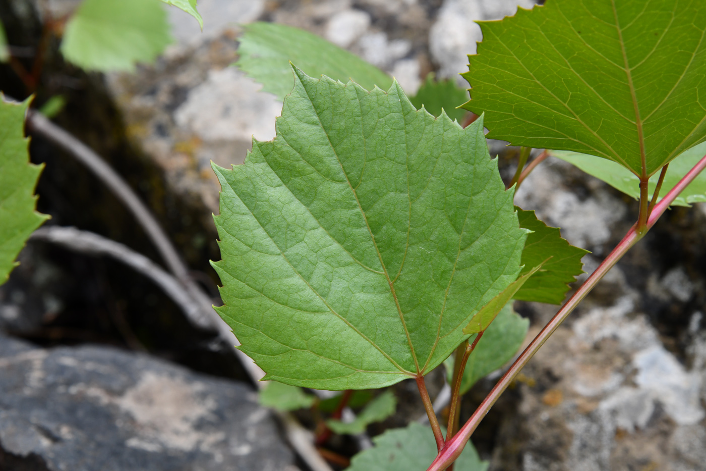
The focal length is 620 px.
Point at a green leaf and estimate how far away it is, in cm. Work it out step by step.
Pixel: (361, 239)
Opposite edges: (265, 369), (448, 120)
Span in the image = sqrt((448 - 265)**2 + (369 - 120)**2) = 309 px
Physical span ~ 8.0 cm
Distance from the camera = focal length * physical span / span in the image = 620 * 8.0 / 309 = 16.1 cm
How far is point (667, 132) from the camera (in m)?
0.16
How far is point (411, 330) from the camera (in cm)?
16.7
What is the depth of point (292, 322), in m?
0.16
